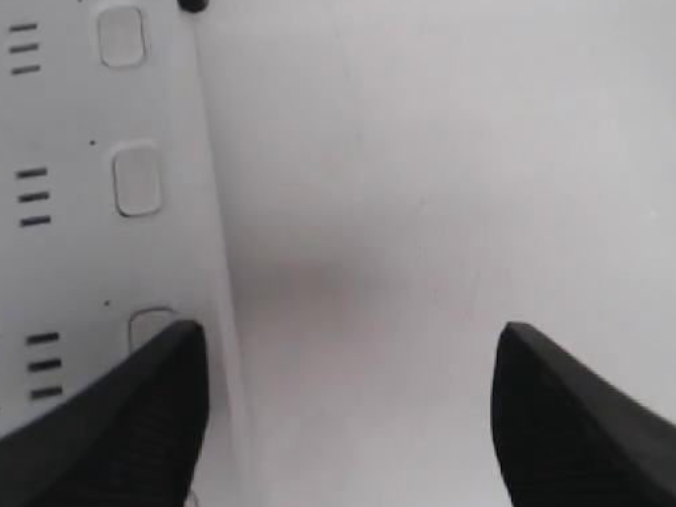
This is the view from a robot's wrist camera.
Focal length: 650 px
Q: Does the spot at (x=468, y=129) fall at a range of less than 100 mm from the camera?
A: no
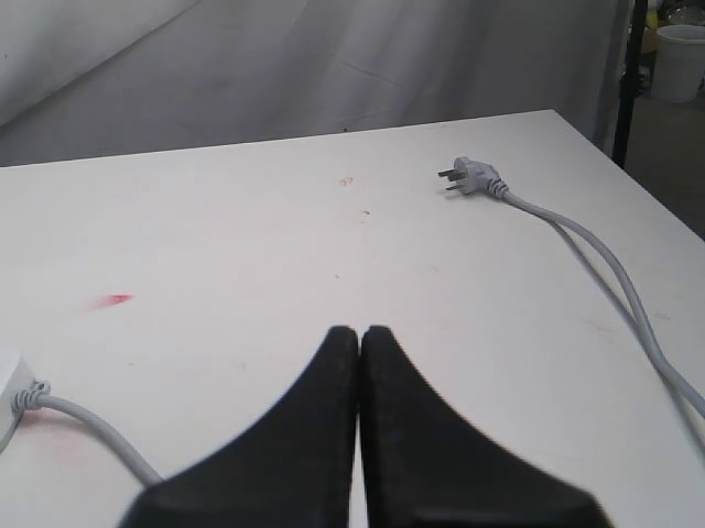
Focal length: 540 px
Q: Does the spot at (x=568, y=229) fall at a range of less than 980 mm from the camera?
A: yes
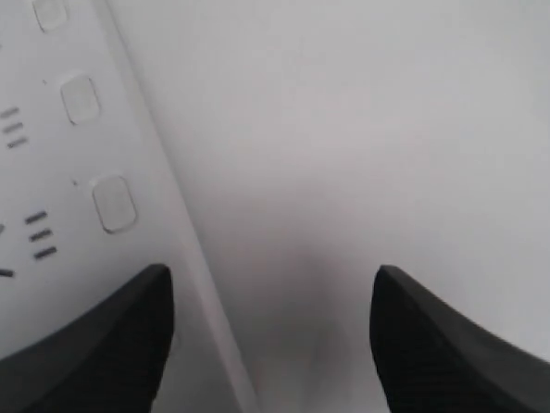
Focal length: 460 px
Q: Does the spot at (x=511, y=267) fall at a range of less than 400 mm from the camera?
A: yes
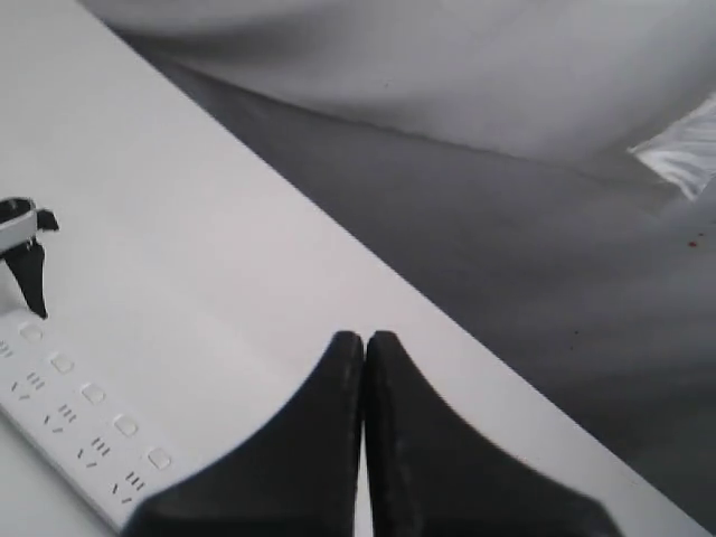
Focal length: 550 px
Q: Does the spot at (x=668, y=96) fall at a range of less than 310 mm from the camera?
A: no
